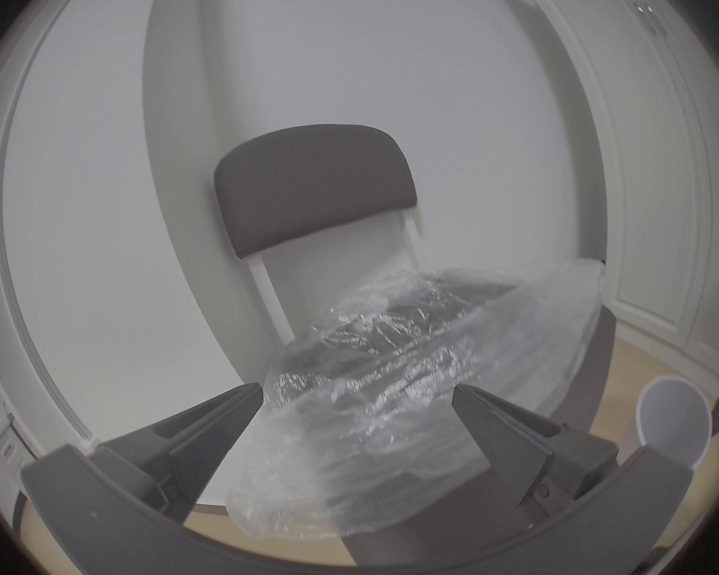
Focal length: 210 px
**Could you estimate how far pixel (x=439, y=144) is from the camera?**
Roughly 46.0 cm.

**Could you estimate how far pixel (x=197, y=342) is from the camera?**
Roughly 20.6 cm.

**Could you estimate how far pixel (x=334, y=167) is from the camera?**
Roughly 34.1 cm.

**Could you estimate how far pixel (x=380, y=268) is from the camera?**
Roughly 51.4 cm.

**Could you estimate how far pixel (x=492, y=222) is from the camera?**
Roughly 55.6 cm.

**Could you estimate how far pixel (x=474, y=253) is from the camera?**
Roughly 57.2 cm.

